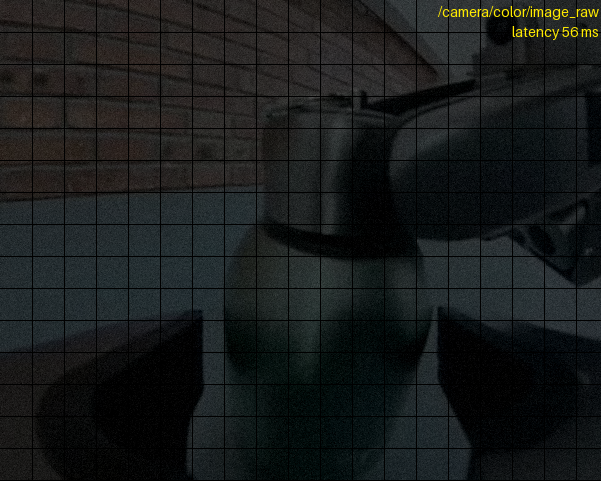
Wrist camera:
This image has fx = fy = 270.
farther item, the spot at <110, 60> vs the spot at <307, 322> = The spot at <110, 60>
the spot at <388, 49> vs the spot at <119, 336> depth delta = 0.868 m
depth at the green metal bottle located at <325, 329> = 0.082 m
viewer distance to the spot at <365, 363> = 0.085 m
